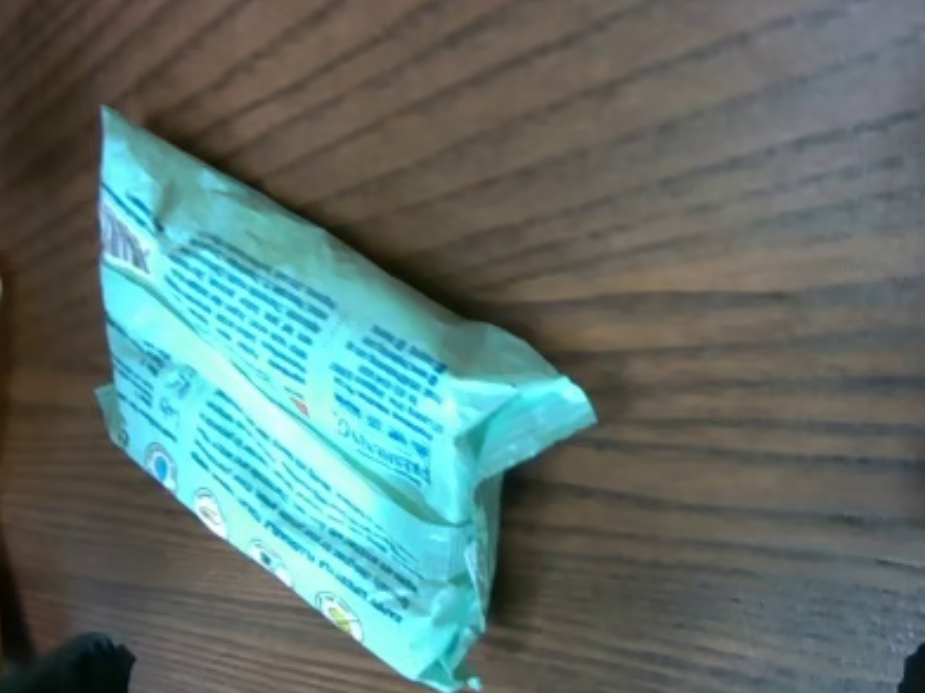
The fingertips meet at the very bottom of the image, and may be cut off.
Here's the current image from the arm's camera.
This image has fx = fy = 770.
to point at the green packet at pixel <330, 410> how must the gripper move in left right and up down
Shift 1.4 in to the left and 0.6 in up.
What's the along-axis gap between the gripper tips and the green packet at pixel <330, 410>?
About 1.8 in along the axis.
